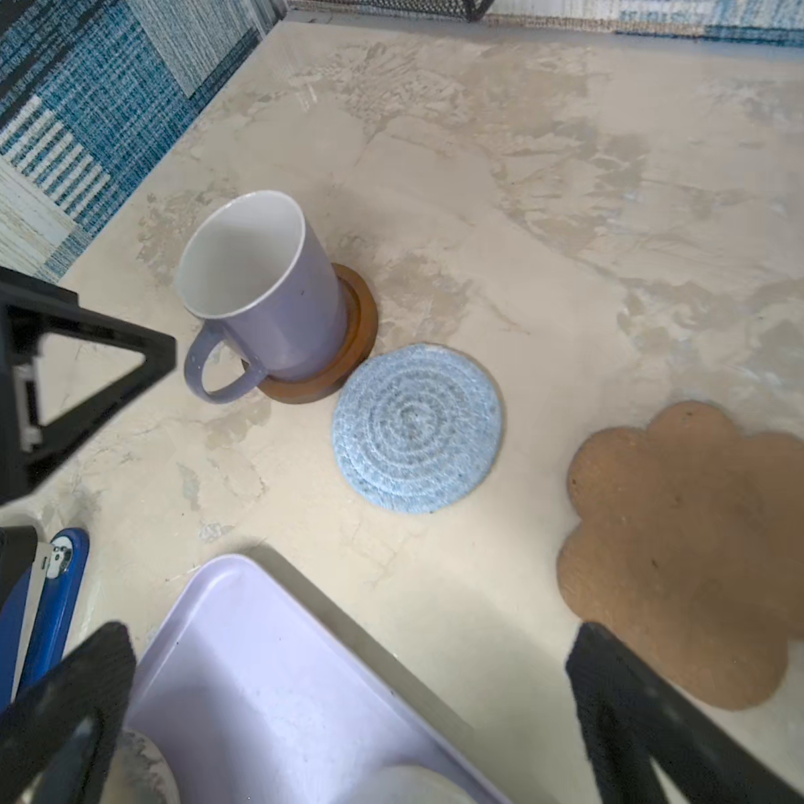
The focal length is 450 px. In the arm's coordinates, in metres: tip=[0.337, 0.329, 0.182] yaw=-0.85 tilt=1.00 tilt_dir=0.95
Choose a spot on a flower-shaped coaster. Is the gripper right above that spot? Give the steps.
Flower-shaped coaster: at (704, 549)
Where the gripper would land: (456, 655)
Offset right in the image ≈ 0.119 m
Offset up in the image ≈ 0.039 m
Image right, in the arm's axes = (cos(yaw), sin(yaw)) = (cos(-0.85), sin(-0.85)) = (0.660, -0.751)
Image up, in the arm's axes = (-sin(yaw), cos(yaw)) = (0.751, 0.660)
Move = offset right · image right + offset up · image up = 0.119 · (0.660, -0.751) + 0.039 · (0.751, 0.660) = (0.108, -0.064) m
Goal = tip + move = (0.337, 0.329) + (0.108, -0.064) = (0.445, 0.265) m
Length of the move = √(0.108² + (-0.064)²) = 0.126 m
Lined up (within 0.02 m)? 0.126 ≥ 0.02, so no
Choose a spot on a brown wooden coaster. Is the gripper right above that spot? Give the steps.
Brown wooden coaster: at (359, 333)
Where the gripper would land: (456, 655)
Offset right in the image ≈ -0.042 m
Offset up in the image ≈ 0.187 m
Image right, in the arm's axes = (cos(yaw), sin(yaw)) = (cos(-0.85), sin(-0.85)) = (0.660, -0.751)
Image up, in the arm's axes = (-sin(yaw), cos(yaw)) = (0.751, 0.660)
Move = offset right · image right + offset up · image up = -0.042 · (0.660, -0.751) + 0.187 · (0.751, 0.660) = (0.113, 0.155) m
Goal = tip + move = (0.337, 0.329) + (0.113, 0.155) = (0.450, 0.484) m
Length of the move = √(0.113² + 0.155²) = 0.192 m
Lined up (within 0.02 m)? 0.192 ≥ 0.02, so no
